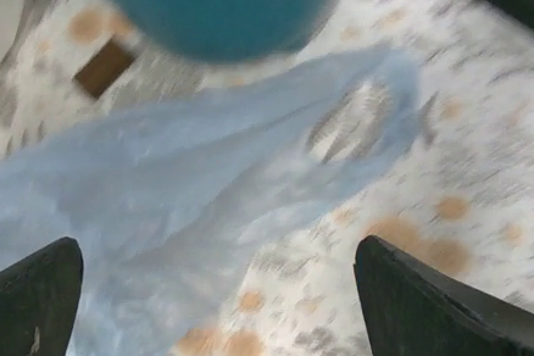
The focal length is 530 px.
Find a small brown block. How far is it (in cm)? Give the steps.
Location: (113, 59)
Edges: (83, 90), (123, 48)
Apparent size = √((123 − 83)² + (90 − 48)²) = 58 px
Real size ≈ 5.5 cm
Depth = focal length × real size / apparent size = 530 × 5.5 / 58 = 50.3 cm
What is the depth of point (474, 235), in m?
0.397
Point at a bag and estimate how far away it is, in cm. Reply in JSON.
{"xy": [278, 150], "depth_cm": 44.6}
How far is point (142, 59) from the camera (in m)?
0.512
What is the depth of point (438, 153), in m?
0.418
